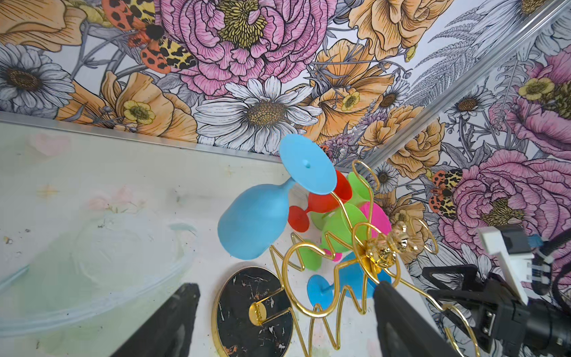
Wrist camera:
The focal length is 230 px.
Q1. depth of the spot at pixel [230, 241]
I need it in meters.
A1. Approx. 0.311 meters

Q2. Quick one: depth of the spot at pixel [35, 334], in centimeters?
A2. Approx. 28.5 centimeters

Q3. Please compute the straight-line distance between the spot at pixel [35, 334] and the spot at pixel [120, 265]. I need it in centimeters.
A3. Approx. 10.3 centimeters

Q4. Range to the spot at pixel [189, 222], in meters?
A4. Approx. 0.462 meters

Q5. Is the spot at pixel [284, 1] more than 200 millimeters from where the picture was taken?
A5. Yes

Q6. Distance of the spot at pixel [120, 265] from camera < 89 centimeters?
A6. Yes

